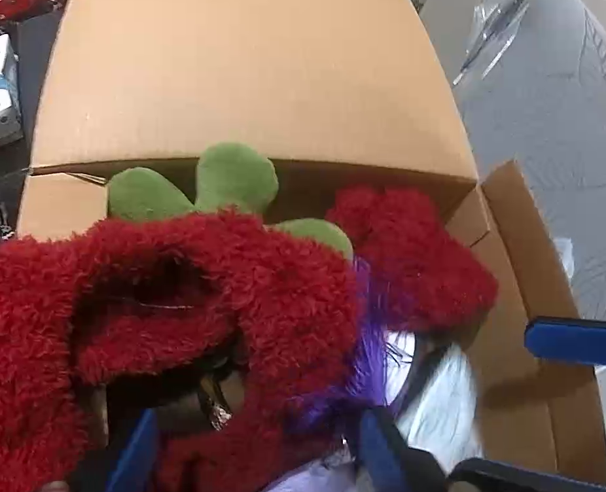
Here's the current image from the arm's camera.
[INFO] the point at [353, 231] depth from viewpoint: 17.8 cm
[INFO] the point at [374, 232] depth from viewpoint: 17.9 cm
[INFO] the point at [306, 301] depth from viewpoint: 12.3 cm
